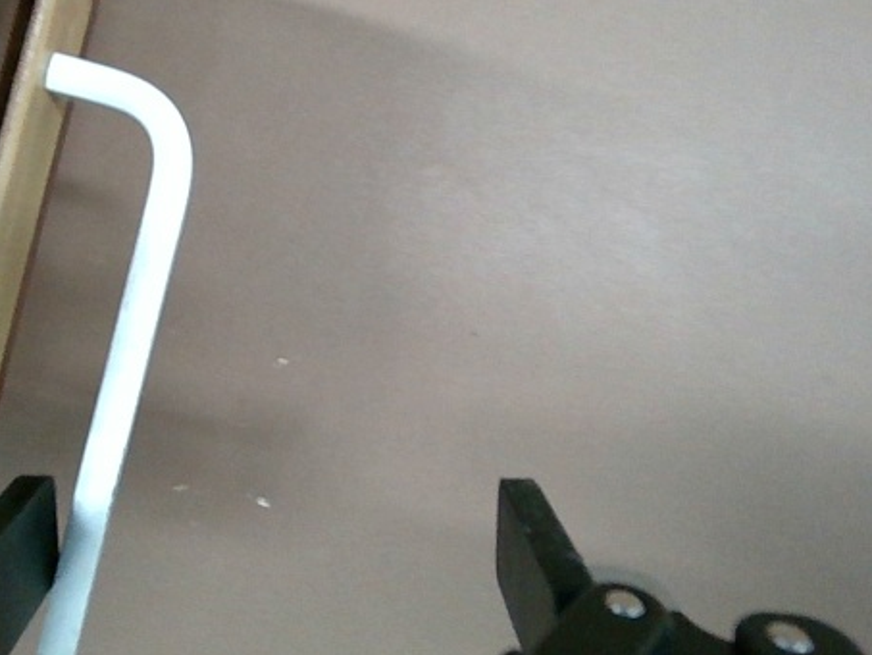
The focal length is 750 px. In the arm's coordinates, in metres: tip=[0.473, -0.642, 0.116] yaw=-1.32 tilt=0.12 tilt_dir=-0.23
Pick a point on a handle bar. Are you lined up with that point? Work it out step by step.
Handle bar: pixel (137, 324)
Going straight down, the gripper lands at: (281, 405)
Gap right in the image ≈ -0.024 m
Gap up in the image ≈ 0.045 m
Image right, in the arm's axes = (cos(yaw), sin(yaw)) = (cos(-1.32), sin(-1.32)) = (0.248, -0.969)
Image up, in the arm's axes = (-sin(yaw), cos(yaw)) = (0.969, 0.248)
Move = gap right × image right + gap up × image up = -0.024 × (0.248, -0.969) + 0.045 × (0.969, 0.248) = (0.038, 0.034) m
New position = tip + move = (0.473, -0.642) + (0.038, 0.034) = (0.511, -0.608) m
Distance to move = √(0.038² + 0.034²) = 0.051 m
Lined up (within 0.02 m)? 0.051 ≥ 0.02, so no
